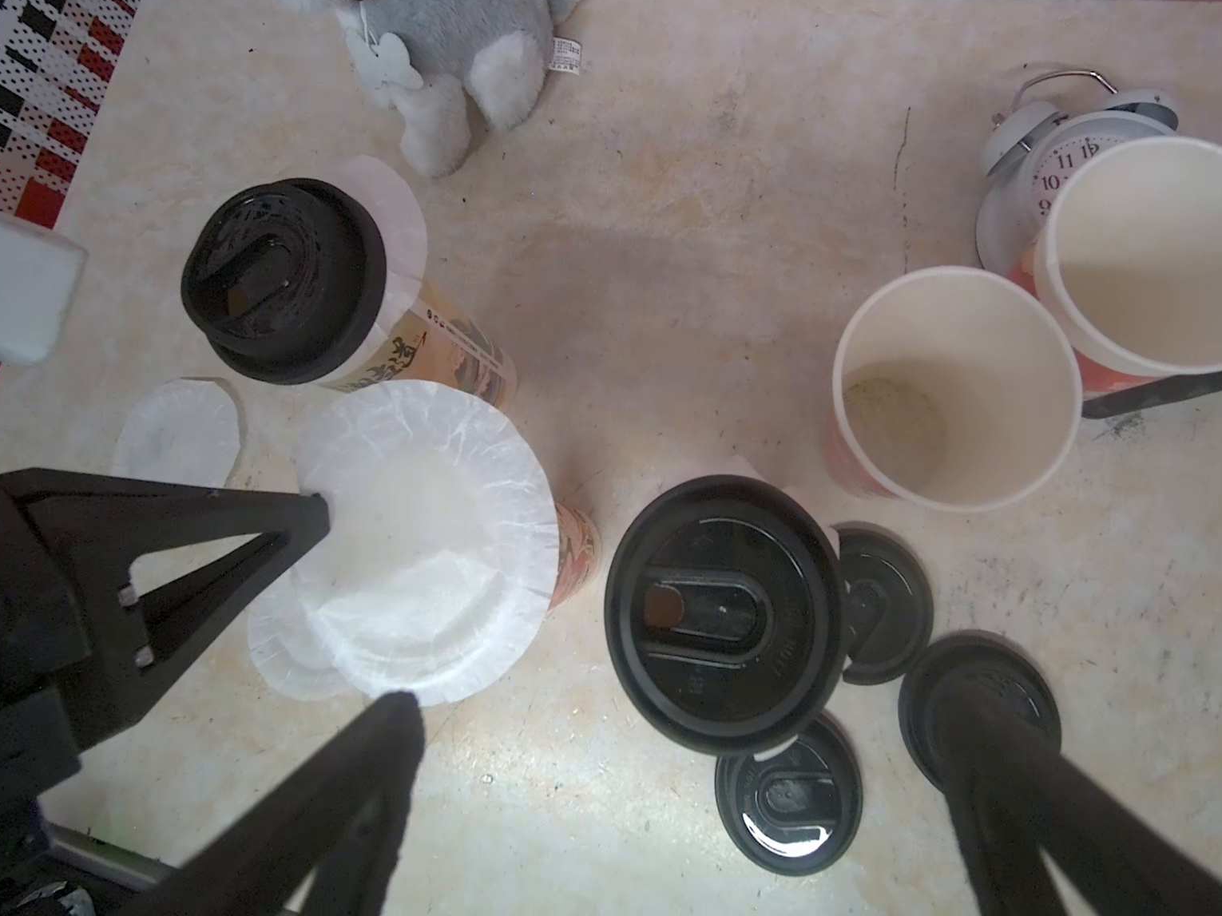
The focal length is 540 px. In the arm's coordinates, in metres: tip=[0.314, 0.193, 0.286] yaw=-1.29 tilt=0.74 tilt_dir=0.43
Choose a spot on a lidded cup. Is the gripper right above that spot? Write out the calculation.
Lidded cup: pixel (723, 614)
Where the gripper would land: (713, 664)
Gap right in the image: about 0.003 m
Gap up in the image: about 0.015 m
Image right, in the arm's axes = (cos(yaw), sin(yaw)) = (cos(-1.29), sin(-1.29)) = (0.277, -0.961)
Image up, in the arm's axes = (-sin(yaw), cos(yaw)) = (0.961, 0.277)
Move = gap right * image right + gap up * image up = 0.003 * (0.277, -0.961) + 0.015 * (0.961, 0.277) = (0.015, 0.001) m
Target = tip + move = (0.314, 0.193) + (0.015, 0.001) = (0.329, 0.194) m
Distance to move = sqrt(0.015^2 + 0.001^2) = 0.015 m
Lined up (within 0.02 m)? 0.015 < 0.02, so yes
